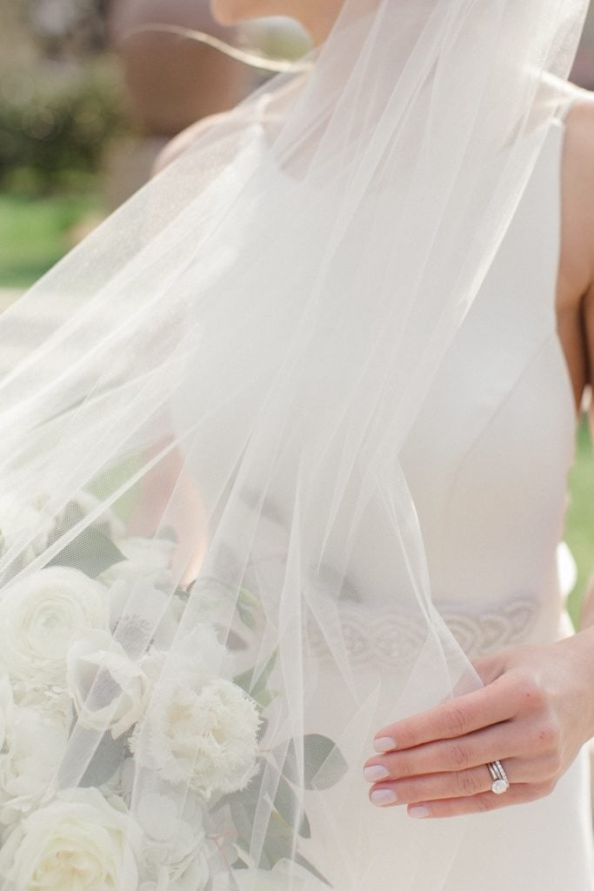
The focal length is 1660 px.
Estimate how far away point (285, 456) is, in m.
0.982
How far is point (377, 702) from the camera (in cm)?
93.3
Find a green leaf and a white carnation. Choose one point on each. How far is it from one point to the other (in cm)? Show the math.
Green leaf: pixel (89, 553), depth ~ 94.6 cm
White carnation: pixel (198, 730), depth ~ 86.4 cm
Difference in the image plane ~ 10.9 cm
Depth difference = 94.6 - 86.4 = 8.2 cm
Distance = sqrt(difference in the image plane**2 + depth difference**2) = sqrt(10.9**2 + 8.2**2) = 13.6 cm
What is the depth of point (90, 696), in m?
0.874
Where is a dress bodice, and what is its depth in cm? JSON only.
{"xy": [503, 436], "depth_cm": 109.4}
